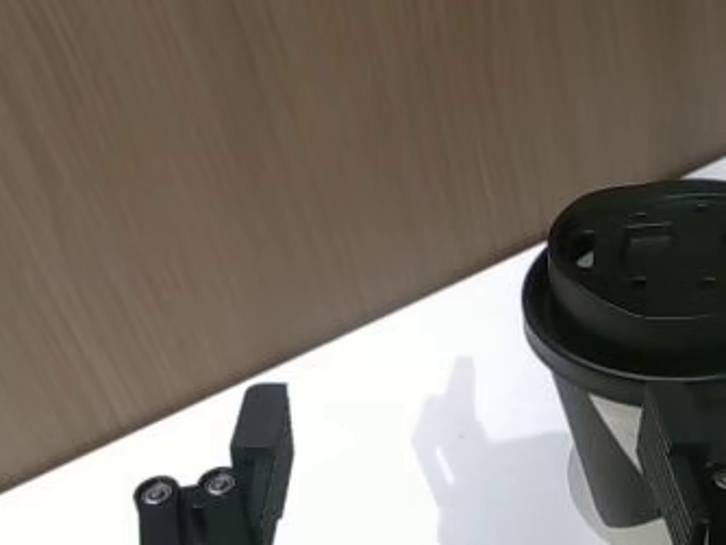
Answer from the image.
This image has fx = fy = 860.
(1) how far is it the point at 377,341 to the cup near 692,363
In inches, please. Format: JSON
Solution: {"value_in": 9.2}
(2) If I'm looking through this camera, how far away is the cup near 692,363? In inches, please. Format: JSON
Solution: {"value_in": 8.0}
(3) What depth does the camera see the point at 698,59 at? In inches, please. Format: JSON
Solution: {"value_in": 17.3}
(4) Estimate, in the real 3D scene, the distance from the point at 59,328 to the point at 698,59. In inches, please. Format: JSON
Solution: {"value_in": 13.5}
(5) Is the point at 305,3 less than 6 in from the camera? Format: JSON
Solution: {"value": false}
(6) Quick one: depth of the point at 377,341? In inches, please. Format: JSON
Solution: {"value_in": 16.7}
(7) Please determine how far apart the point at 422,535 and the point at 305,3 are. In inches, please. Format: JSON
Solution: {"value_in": 8.4}
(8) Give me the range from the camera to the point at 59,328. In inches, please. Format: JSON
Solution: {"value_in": 14.6}
